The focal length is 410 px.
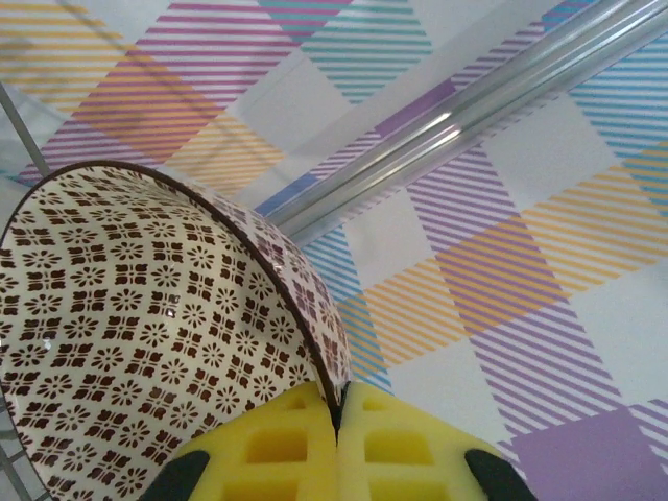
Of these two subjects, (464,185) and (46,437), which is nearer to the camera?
(46,437)

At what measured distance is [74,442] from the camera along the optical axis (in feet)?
0.443

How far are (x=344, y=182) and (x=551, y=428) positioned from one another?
1.012 feet

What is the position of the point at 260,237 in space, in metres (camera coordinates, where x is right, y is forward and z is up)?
(-0.014, 0.086, 0.003)

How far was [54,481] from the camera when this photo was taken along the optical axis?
0.415 ft

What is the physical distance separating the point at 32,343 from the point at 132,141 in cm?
28.4

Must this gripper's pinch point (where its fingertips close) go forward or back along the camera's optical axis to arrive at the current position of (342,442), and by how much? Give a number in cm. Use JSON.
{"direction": "back", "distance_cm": 2.7}

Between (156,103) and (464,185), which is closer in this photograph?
(156,103)

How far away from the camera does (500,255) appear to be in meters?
0.378

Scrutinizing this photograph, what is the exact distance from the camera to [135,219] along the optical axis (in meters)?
0.128

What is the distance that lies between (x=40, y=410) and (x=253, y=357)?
70 mm

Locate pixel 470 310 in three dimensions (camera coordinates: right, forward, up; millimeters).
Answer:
(131, 379, -54)

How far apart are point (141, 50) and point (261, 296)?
25.5cm

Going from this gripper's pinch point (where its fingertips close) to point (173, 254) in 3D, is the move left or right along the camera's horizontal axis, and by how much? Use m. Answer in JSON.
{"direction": "left", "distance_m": 0.056}

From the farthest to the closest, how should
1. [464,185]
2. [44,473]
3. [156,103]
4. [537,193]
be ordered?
1. [464,185]
2. [537,193]
3. [156,103]
4. [44,473]

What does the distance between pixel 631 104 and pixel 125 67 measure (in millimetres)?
420

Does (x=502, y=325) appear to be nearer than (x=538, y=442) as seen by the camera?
No

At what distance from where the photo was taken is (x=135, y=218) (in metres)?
0.127

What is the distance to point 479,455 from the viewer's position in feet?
0.200

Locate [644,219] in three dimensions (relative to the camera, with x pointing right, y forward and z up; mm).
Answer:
(250, 322, 26)

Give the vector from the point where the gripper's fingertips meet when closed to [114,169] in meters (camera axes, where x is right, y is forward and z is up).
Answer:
(-0.051, 0.002, 0.054)

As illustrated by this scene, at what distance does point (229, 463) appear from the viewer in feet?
0.198

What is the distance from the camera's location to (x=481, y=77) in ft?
1.314

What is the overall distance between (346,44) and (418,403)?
324 mm

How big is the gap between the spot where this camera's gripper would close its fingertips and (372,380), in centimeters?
33.7

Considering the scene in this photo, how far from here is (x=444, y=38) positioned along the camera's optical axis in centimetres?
35.6

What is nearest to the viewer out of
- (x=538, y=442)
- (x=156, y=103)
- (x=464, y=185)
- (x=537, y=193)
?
(x=538, y=442)
